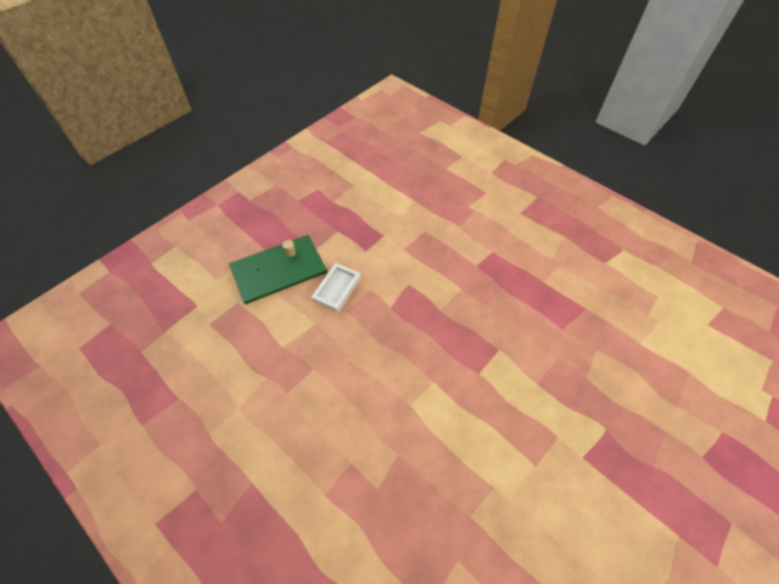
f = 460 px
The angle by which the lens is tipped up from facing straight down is 33 degrees.
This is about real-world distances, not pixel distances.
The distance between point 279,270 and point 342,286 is 11.1 cm.
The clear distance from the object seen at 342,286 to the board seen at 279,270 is 0.8 cm.
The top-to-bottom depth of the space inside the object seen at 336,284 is 1.0 cm.
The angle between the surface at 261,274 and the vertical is 90 degrees.
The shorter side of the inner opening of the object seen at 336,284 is 3.6 cm.
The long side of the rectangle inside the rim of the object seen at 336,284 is 6.5 cm.
